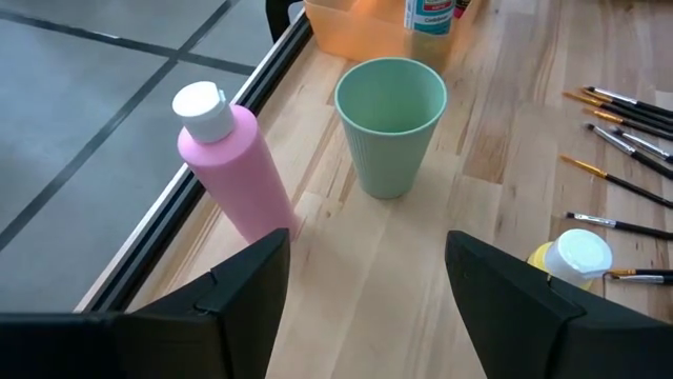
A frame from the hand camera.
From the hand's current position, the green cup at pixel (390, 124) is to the right.
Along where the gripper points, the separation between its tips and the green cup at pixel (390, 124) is 226 mm.
